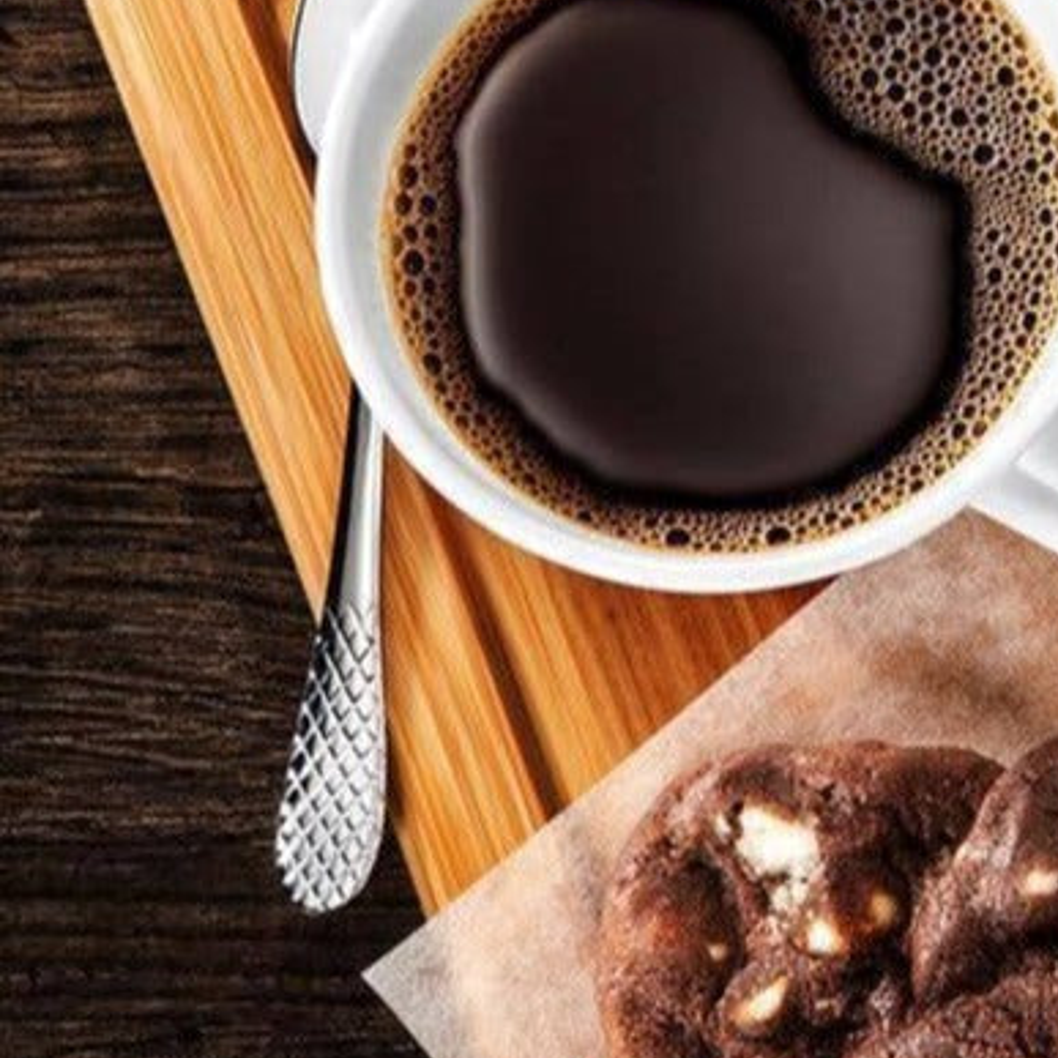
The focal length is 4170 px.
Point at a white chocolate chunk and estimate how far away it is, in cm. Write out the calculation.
Location: (777, 854)
Endpoints: (750, 805), (802, 898)
Apparent size = √((802 - 750)² + (898 - 805)²) = 107 px
True size ≈ 1.3 cm
Distance = focal length × true size / apparent size = 4170 × 1.3 / 107 = 50.7 cm
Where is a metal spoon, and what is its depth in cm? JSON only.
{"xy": [351, 594], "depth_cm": 52.7}
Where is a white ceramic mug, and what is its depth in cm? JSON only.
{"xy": [1048, 425], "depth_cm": 48.8}
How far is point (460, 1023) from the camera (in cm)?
53.2
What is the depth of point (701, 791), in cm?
51.9
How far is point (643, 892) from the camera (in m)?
0.517
